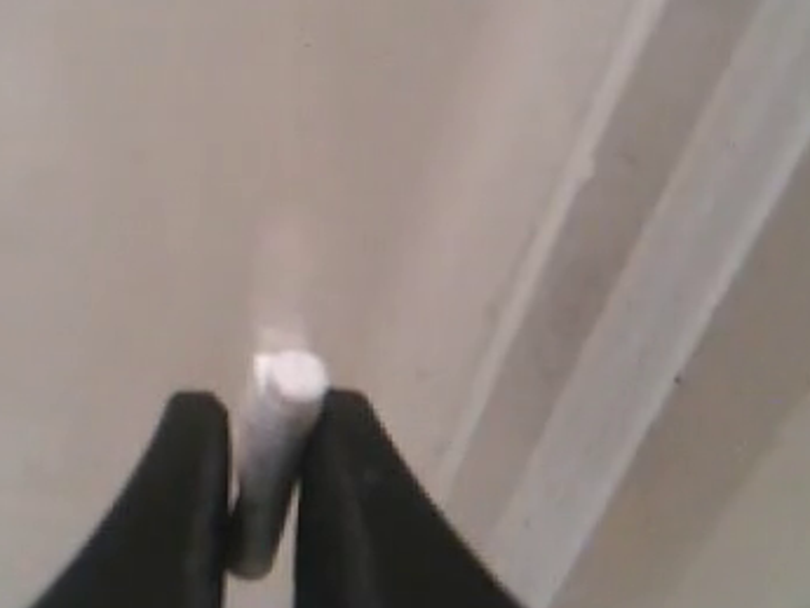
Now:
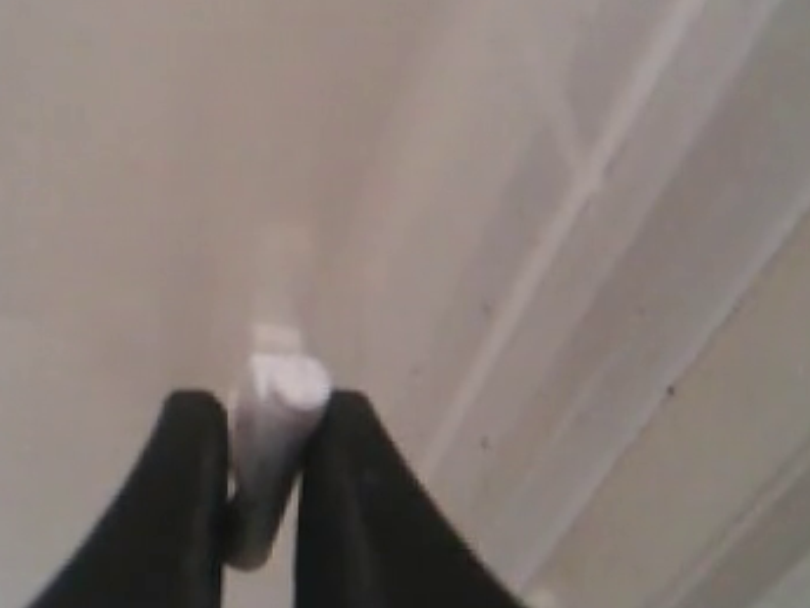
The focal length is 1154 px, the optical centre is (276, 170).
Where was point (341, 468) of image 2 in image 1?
on the gripper
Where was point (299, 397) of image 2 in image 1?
moved
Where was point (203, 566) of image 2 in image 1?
on the gripper
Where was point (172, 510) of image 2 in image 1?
on the gripper
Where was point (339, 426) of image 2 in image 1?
on the gripper
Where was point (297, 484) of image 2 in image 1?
on the gripper
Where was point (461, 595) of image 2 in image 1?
on the gripper
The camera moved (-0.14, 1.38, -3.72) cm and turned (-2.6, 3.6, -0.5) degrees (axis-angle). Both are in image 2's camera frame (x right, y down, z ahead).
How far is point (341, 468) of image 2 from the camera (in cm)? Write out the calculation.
In image 1: it moves with the camera, so can't triangulate
Depth by eye ≈ 9.8 cm
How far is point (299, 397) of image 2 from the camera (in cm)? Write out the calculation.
In image 1: it moved, so can't triangulate
Depth by eye ≈ 10.6 cm
